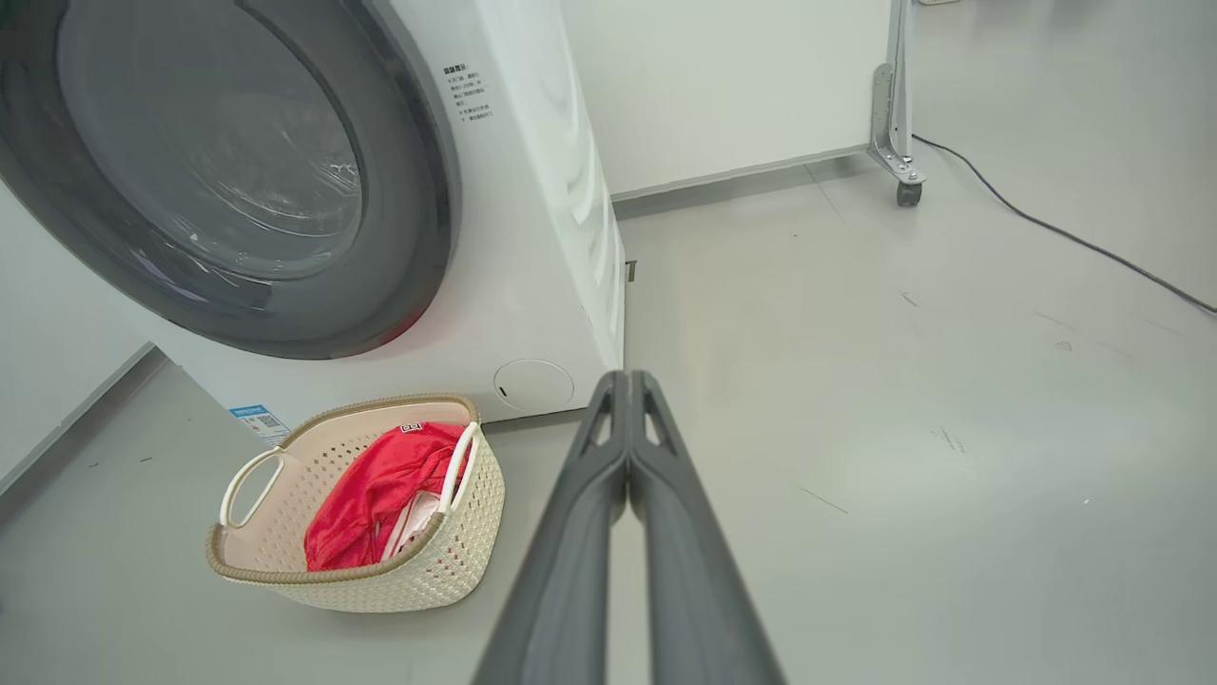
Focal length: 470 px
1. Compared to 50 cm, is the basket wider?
no
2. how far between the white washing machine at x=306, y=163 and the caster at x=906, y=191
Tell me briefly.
About 95.1 cm.
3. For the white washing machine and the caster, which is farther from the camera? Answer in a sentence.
The caster, it's more distant.
